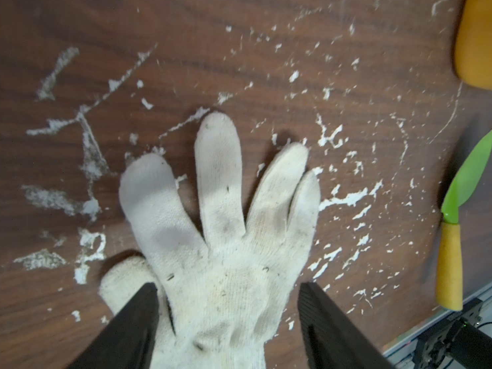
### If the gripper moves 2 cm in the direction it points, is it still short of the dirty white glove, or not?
Yes.

